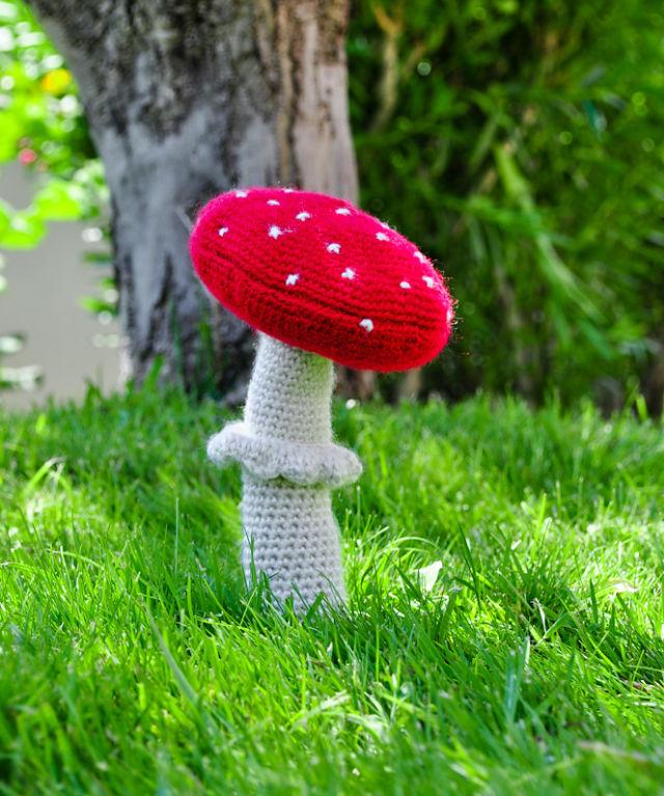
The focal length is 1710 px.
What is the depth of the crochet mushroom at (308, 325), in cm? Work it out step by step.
Edge pixels: (300, 189), (337, 607)
Physical size ≈ 21.4 cm
Apparent size = √((337 − 300)² + (607 − 189)²) = 420 px
Depth = focal length × physical size / apparent size = 1710 × 21.4 / 420 = 87.1 cm
